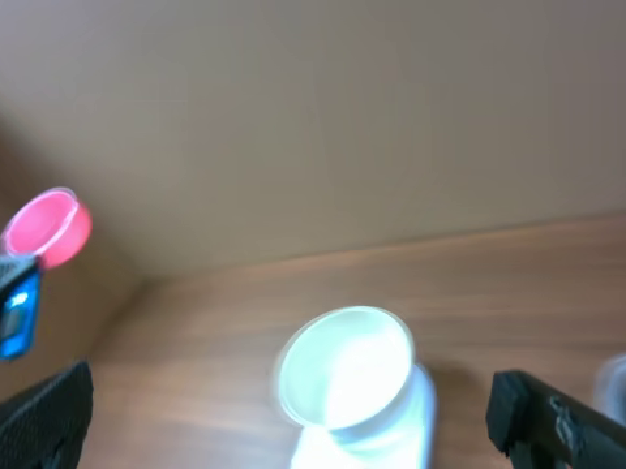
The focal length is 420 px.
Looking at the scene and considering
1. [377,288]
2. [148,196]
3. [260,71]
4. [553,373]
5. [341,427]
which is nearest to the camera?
[341,427]

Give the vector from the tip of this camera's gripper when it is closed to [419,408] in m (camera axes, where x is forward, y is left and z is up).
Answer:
(0.401, -0.127, -0.168)

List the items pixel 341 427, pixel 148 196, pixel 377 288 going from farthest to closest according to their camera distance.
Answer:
pixel 148 196 > pixel 377 288 > pixel 341 427

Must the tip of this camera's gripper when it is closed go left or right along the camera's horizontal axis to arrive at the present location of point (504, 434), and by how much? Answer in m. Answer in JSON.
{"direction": "right", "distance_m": 0.045}

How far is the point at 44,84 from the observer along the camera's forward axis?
0.774 metres

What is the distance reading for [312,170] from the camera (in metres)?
0.738

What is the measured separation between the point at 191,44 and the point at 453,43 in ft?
1.256

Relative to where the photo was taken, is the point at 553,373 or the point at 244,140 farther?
the point at 244,140

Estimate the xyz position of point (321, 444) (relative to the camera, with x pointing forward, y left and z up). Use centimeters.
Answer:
(51.1, -1.0, -25.5)

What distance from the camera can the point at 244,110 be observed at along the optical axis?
0.695m

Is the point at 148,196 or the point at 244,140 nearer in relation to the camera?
the point at 244,140

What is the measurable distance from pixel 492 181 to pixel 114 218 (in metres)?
0.817

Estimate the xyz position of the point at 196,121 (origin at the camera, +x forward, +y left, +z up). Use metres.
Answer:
(0.740, 0.207, 0.200)

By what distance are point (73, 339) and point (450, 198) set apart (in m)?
0.882

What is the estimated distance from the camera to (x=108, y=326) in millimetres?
1027

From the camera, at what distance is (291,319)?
74.8 cm

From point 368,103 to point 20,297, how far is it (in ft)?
1.629

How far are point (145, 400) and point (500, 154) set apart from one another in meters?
0.722

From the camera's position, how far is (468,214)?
70.2cm

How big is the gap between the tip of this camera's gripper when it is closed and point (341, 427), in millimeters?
391

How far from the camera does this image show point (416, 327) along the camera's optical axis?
617mm

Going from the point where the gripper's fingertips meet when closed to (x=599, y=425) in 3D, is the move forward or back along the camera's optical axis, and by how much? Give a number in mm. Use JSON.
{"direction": "back", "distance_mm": 26}

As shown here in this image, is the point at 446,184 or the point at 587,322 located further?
the point at 446,184

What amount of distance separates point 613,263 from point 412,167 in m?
0.297

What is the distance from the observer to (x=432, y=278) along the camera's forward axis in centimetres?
67.9

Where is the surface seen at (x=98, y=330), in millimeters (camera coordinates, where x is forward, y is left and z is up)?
(1021, 530, -237)

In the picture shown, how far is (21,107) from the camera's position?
2.713 ft
